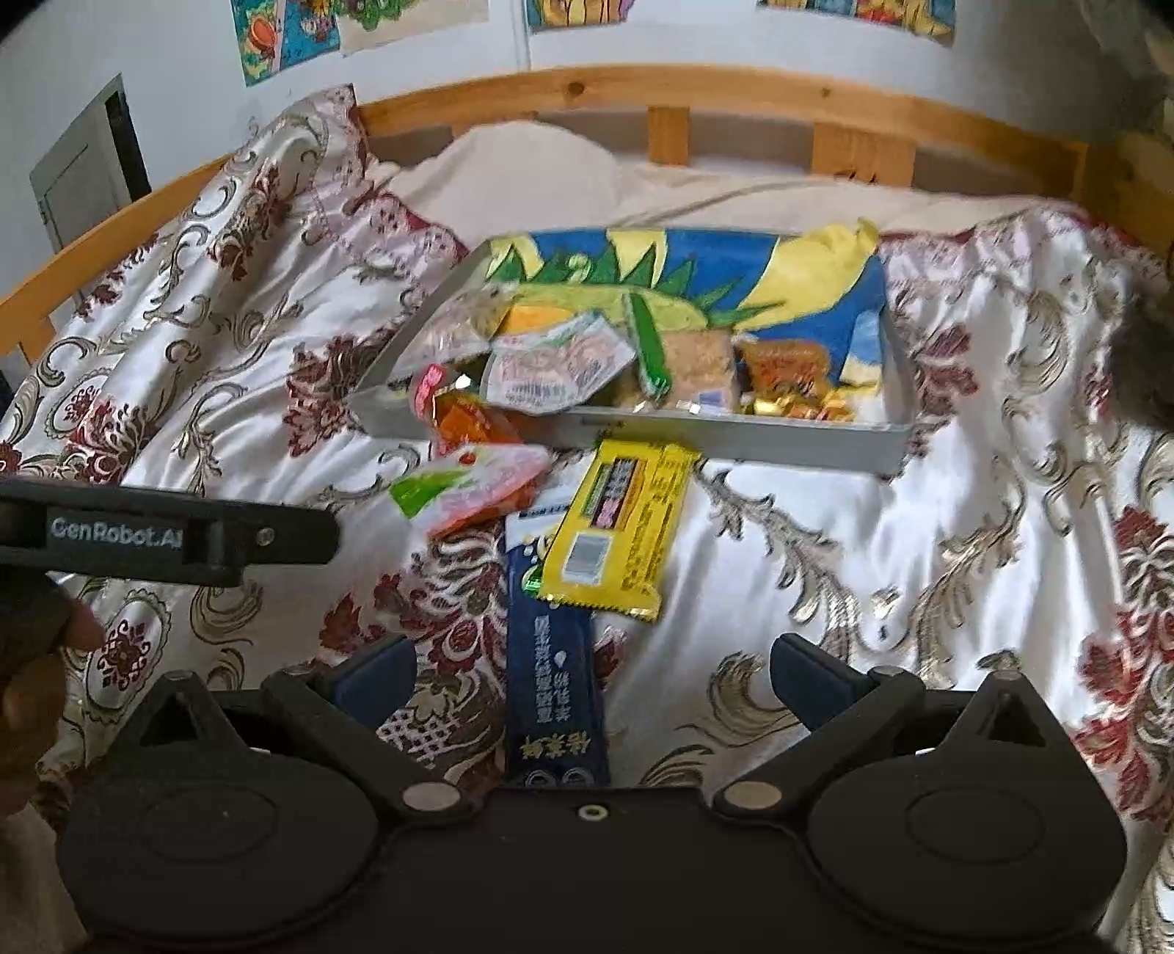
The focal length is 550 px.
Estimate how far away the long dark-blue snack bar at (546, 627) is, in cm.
25.5
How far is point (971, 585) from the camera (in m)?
0.223
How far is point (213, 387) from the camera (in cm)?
34.4
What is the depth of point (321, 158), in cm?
51.1
